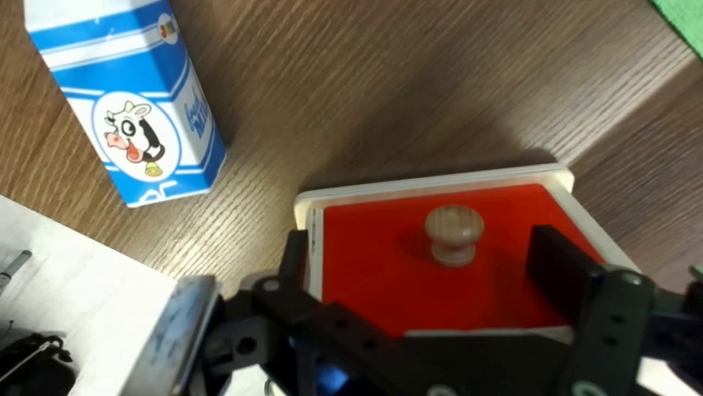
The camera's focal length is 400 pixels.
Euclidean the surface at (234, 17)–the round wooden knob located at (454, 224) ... 131 millimeters
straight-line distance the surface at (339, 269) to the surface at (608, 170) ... 160 millimeters
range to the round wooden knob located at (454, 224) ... 162 millimeters
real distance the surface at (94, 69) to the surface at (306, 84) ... 87 millimeters
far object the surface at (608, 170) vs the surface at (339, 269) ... the surface at (608, 170)
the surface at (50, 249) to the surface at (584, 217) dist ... 1373 millimeters
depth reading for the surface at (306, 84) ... 194 millimeters
